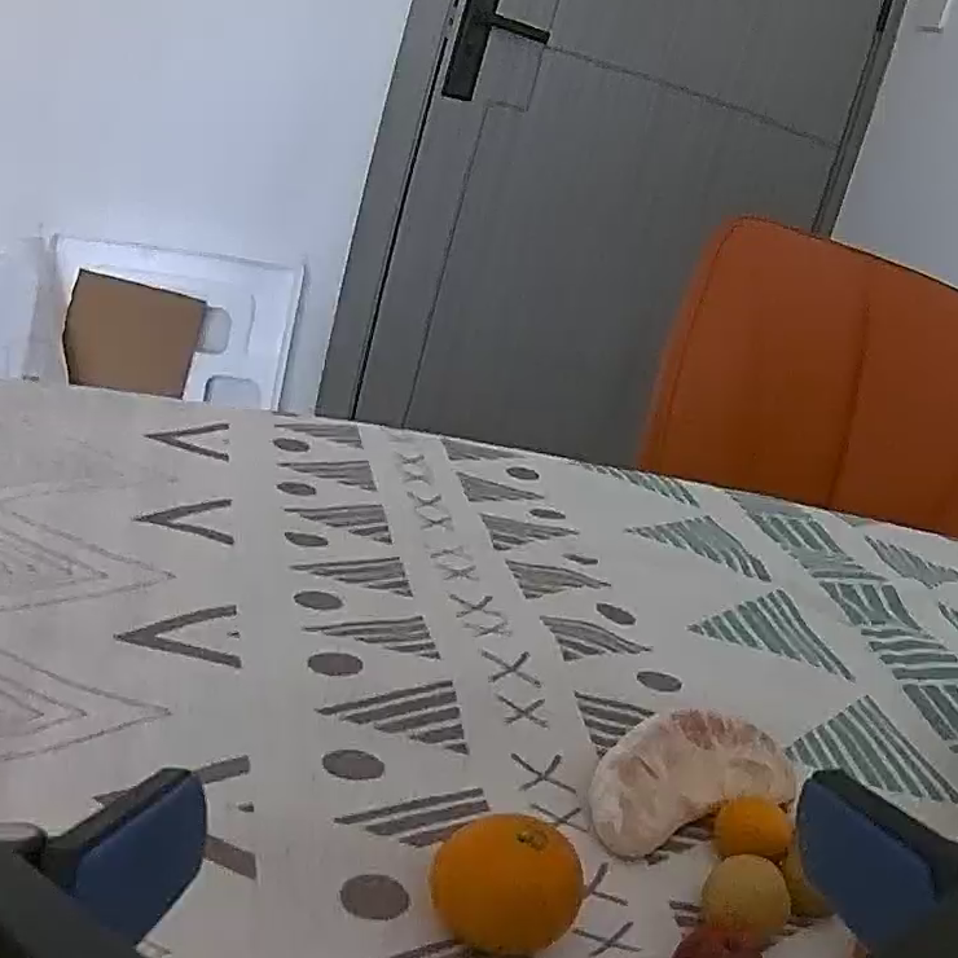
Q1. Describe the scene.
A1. A table covered with a patterned white cloth holds an orange fruit, a pale curved piece that looks like peeled citrus, and a cluster of small round fruits. The two blue-padded jaws of a gripper show at the bottom edges. Behind the table are an orange chair, a grey door with a dark handle, and a white wall with a white object and a brown piece leaning near it.

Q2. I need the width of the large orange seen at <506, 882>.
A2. 3.9 cm

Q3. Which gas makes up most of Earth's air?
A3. Nitrogen

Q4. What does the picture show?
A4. A gripper's view of several fruits on a patterned tablecloth, with an orange chair and a grey door behind.

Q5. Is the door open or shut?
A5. Shut

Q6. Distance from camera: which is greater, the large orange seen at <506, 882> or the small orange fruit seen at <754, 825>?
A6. the small orange fruit

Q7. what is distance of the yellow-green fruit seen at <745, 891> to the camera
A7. 25.3 cm

